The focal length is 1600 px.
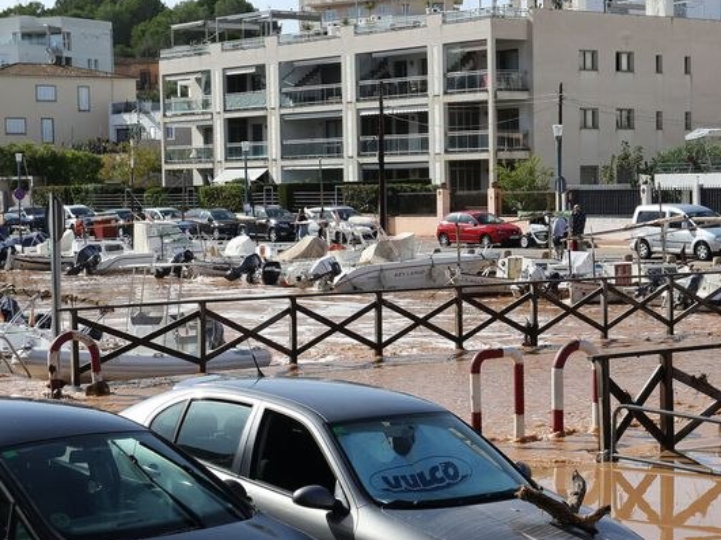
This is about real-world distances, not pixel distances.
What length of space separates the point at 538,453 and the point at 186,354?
31.9ft

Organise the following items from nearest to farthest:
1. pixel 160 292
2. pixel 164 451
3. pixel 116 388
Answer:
pixel 164 451 → pixel 116 388 → pixel 160 292

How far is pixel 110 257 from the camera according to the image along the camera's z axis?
56495 mm

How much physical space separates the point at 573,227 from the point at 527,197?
12.9 m

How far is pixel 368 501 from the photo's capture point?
30.3 ft

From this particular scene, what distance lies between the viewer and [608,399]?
15.2m

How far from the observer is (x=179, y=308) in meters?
36.9

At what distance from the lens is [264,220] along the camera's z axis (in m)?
68.8

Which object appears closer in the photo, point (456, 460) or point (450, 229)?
point (456, 460)

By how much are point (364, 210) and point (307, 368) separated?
50032 millimetres

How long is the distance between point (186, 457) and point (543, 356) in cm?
1856

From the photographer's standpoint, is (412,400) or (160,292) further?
(160,292)

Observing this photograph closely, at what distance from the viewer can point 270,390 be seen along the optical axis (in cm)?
1014

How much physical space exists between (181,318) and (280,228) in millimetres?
38738

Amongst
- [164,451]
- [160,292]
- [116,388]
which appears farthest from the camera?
[160,292]

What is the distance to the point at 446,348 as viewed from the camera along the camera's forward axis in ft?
96.3

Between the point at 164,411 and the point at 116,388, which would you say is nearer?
the point at 164,411

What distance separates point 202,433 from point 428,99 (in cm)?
6695

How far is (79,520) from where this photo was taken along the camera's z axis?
8.05 metres

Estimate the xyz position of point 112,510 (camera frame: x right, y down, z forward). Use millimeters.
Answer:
(-1276, 1238, 8197)

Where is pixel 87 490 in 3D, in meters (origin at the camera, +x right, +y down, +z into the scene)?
(-1.41, 1.14, 8.28)

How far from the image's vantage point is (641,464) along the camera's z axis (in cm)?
1514

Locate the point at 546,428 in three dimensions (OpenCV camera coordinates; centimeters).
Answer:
(205, 174, 1752)
